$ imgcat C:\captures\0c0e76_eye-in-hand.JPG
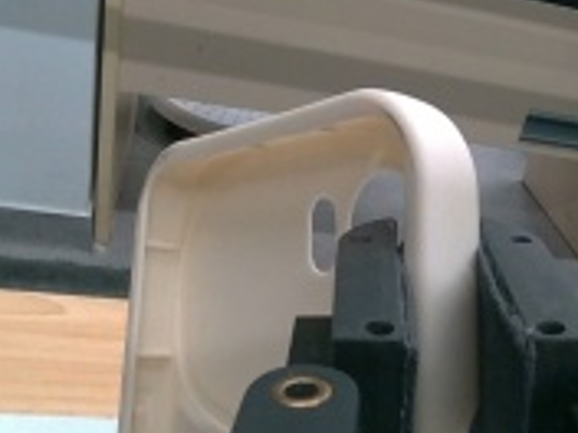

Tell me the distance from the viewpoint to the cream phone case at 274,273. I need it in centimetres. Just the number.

13.8

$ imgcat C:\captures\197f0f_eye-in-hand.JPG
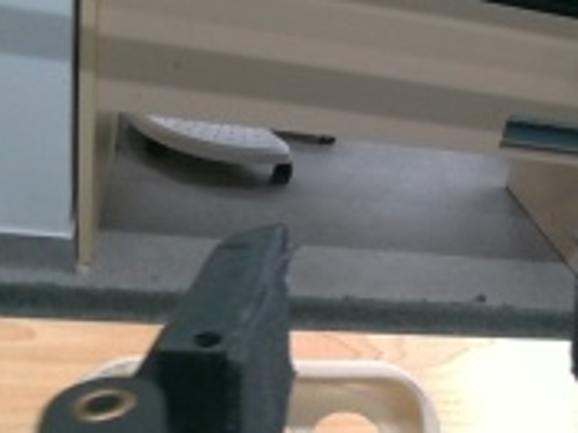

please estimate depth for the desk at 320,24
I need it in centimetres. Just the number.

126.5

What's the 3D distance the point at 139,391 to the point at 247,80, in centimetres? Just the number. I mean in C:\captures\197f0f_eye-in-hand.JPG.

127.1

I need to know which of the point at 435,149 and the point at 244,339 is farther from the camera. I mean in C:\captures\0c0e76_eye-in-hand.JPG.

point at 244,339

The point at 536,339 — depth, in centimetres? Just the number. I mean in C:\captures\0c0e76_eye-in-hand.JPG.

7.3

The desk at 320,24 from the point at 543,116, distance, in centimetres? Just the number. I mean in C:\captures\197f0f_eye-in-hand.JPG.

50.0

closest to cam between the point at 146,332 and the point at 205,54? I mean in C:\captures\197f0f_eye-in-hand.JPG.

point at 146,332

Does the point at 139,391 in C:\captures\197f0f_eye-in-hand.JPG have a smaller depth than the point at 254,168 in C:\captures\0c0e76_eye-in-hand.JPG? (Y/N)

Y

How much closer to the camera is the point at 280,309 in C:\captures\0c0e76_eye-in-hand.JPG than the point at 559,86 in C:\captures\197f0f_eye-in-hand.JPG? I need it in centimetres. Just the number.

123.3

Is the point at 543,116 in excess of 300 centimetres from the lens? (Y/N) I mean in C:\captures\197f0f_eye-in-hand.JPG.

N

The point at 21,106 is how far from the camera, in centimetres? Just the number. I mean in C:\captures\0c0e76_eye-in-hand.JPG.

127.5

